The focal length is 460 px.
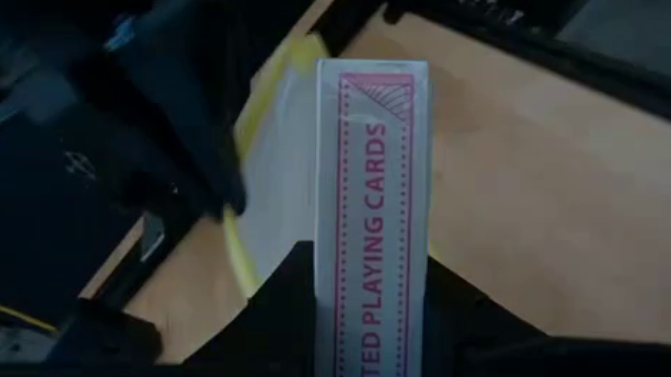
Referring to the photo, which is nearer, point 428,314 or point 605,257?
point 428,314

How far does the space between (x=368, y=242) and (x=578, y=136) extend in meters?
0.240

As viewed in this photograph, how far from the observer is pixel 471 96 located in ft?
1.144

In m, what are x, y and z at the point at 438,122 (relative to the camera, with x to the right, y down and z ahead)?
(0.078, -0.051, 0.361)

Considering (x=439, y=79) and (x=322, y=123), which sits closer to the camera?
(x=322, y=123)

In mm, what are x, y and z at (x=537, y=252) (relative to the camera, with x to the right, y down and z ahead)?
(108, 34, 259)

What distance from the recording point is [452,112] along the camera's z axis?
1.165 feet

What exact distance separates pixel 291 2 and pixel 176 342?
469mm

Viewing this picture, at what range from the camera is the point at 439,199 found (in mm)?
324

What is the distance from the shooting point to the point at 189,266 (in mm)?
541

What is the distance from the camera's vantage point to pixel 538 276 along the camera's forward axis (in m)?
0.252

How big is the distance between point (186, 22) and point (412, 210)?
0.117 m

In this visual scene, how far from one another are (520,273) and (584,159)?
72mm

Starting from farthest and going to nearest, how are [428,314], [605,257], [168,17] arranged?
[605,257] > [168,17] > [428,314]

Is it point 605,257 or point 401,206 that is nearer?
point 401,206

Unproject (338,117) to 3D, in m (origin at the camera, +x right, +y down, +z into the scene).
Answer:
(0.000, -0.012, 0.077)

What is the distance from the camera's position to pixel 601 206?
247 millimetres

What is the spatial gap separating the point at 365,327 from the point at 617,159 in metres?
0.229

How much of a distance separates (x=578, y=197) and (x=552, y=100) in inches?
2.83

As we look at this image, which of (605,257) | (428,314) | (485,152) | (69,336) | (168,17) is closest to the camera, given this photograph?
(428,314)

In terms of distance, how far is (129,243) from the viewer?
74.1 cm

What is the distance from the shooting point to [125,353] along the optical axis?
18.43 inches

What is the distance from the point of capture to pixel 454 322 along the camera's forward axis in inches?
2.65
